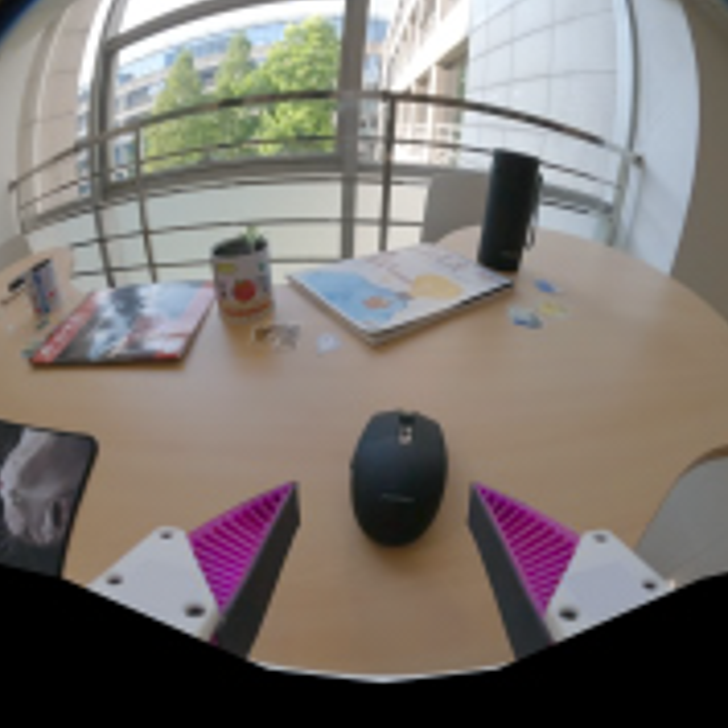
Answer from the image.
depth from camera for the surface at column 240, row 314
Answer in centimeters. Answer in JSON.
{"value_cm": 41.3}
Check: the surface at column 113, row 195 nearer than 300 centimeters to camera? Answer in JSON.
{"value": true}
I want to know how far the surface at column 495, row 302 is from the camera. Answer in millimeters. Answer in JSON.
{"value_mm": 479}
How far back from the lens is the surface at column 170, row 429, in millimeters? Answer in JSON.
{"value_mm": 277}
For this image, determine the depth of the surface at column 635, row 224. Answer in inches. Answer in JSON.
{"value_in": 56.4}
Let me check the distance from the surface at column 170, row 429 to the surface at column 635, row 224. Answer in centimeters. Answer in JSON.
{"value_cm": 217.3}
